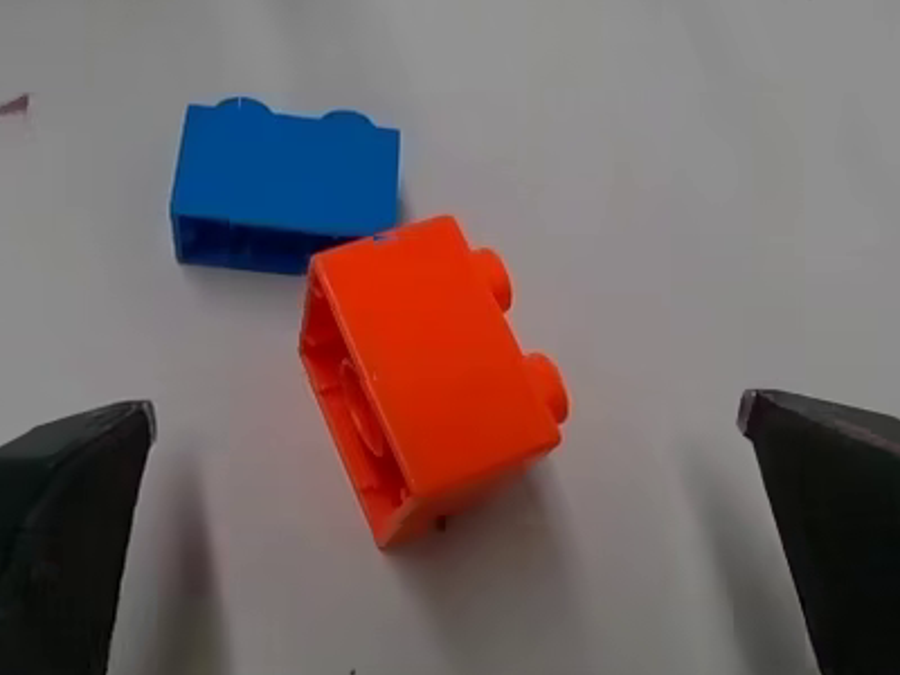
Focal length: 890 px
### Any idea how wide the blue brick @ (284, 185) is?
around 1.3 in

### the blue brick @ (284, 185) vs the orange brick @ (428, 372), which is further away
the blue brick

